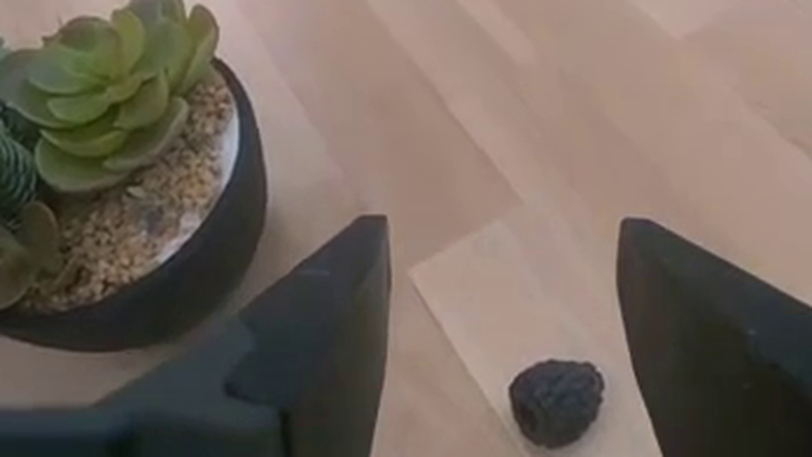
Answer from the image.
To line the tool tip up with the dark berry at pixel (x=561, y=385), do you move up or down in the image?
down

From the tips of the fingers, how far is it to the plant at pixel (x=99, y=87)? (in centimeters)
15.2

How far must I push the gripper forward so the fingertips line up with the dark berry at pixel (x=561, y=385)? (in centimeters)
7.8

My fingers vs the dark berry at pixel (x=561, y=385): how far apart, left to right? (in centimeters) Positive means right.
2.3

